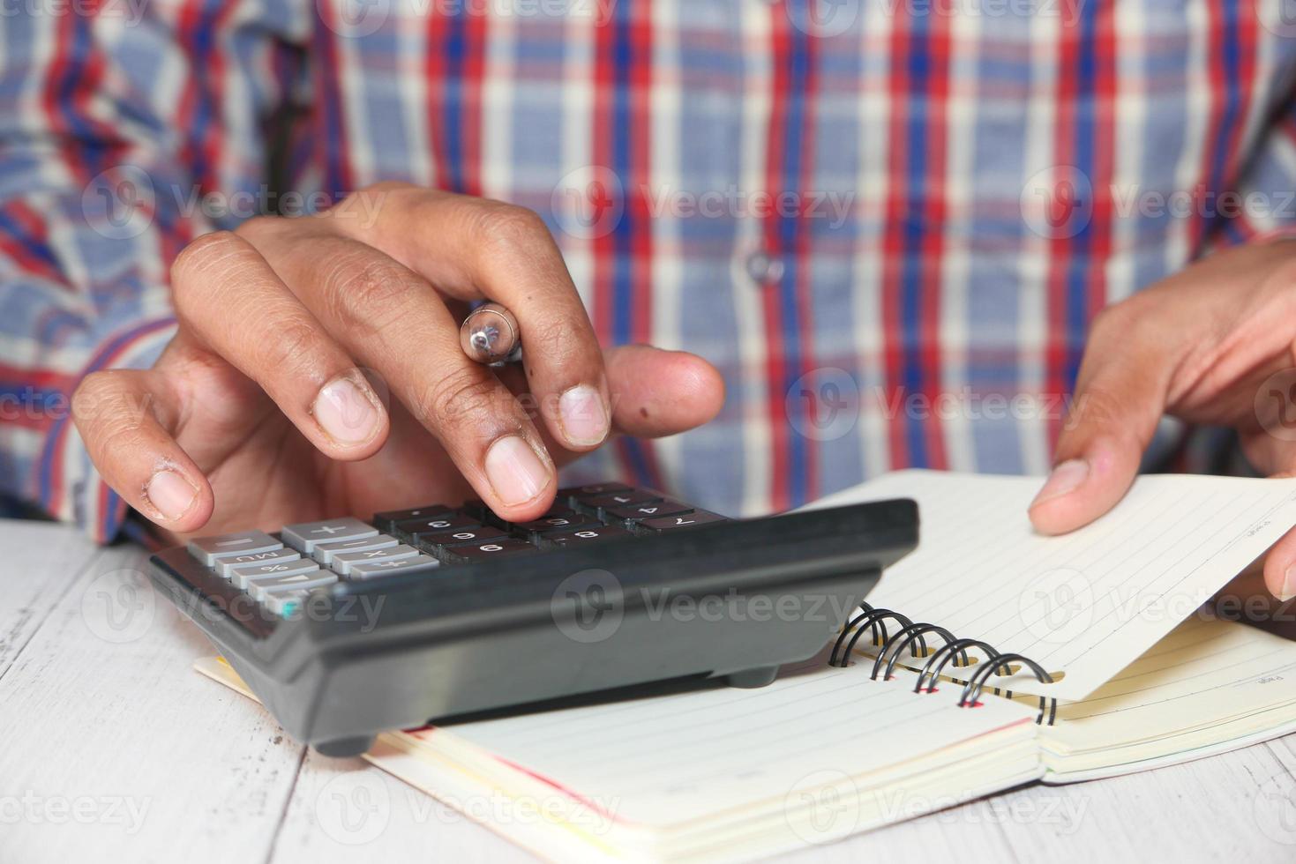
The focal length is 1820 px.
I want to know how far the calculator located at <519, 602> is from the camera.
[a] 0.541 m
[b] 0.383 m
=> b
Say whether the spot at pixel <436, 244> sits closer to the lens than the spot at pixel <355, 696> does.
[a] No
[b] Yes
=> a
what is distance of the calculator key located at <231, 546> to the camera
[a] 0.875 m
[b] 0.473 m
[c] 0.255 m
[d] 1.620 m
=> b
How far into the scene is the number key located at <647, 510>, counting from the camera?
[a] 0.307 m
[b] 1.189 m
[c] 0.757 m
[d] 0.482 m
=> d
Where along the depth axis is the spot at pixel <530, 250>, counting from the camera?
[a] 2.332 m
[b] 0.502 m
[c] 1.082 m
[d] 5.024 m
=> b
Looking at this photo, what's the depth of the spot at pixel <257, 454>?
[a] 0.271 m
[b] 0.574 m
[c] 0.128 m
=> b
